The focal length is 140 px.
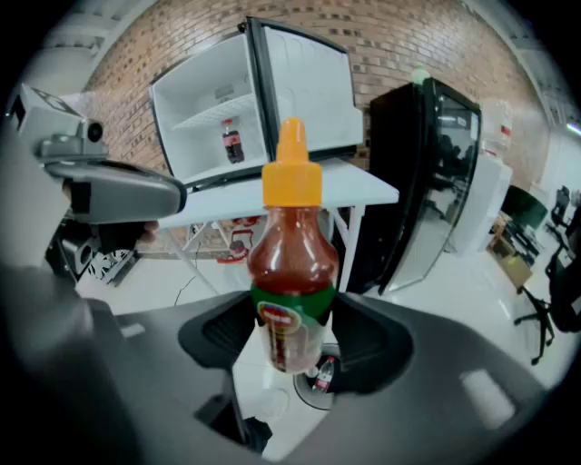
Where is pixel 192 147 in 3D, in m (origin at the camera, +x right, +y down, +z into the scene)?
(-0.436, -0.348, 0.466)

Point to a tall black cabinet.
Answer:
(422, 183)

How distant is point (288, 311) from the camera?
66mm

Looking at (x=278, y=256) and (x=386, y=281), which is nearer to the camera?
(x=278, y=256)

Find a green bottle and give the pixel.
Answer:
[419, 77]

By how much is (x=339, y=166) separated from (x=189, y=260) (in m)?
0.736

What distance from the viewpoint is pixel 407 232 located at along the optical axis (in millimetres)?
475

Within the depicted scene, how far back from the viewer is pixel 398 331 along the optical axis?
0.037 meters

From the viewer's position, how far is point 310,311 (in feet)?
0.224

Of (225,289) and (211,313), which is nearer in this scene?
(211,313)

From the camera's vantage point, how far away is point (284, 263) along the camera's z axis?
65 mm

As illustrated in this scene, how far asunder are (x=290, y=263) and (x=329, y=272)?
2.2cm

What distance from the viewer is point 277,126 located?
0.978 feet

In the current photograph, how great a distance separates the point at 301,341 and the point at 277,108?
0.424 meters

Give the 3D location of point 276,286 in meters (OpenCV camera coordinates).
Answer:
(-0.008, 0.029, 0.065)

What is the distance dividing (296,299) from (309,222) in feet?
0.132

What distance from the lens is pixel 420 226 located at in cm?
42.7

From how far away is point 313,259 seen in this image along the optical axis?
66 mm

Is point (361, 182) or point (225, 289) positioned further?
point (225, 289)
